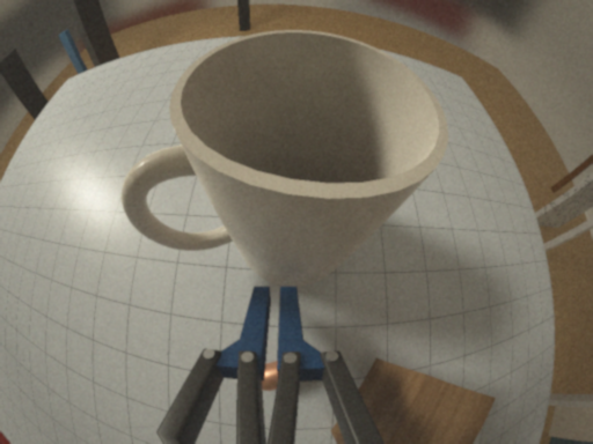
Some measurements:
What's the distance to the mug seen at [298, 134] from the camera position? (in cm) Around 12.2 cm
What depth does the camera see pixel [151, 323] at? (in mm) Around 123 mm
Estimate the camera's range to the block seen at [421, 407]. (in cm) Around 6.5 cm
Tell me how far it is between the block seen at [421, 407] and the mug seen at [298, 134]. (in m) Around 0.149 m
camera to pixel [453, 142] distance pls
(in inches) Around 8.4 in
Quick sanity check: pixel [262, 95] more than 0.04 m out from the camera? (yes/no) Yes
